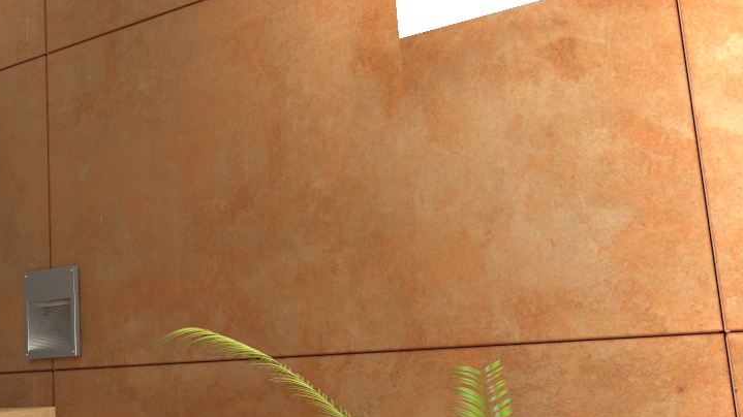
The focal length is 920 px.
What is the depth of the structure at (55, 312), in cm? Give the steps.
Edge pixels: (51, 268), (52, 357)
Real size ≈ 26.7 cm
Size in pixels = sqrt((52 - 51)^2 + (357 - 268)^2) = 89 px
Depth = focal length * real size / size in pixels = 920 * 26.7 / 89 = 276.0 cm
